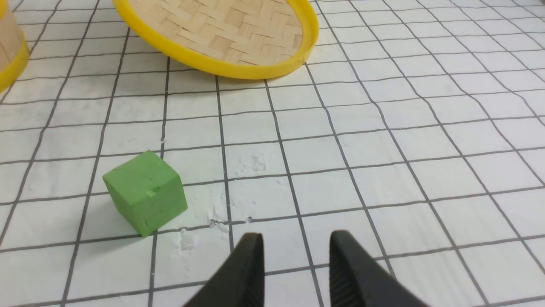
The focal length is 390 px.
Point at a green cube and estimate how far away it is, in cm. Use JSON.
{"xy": [145, 192], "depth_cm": 23.2}
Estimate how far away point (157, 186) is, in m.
0.235
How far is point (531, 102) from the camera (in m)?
0.370
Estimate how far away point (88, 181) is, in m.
0.282
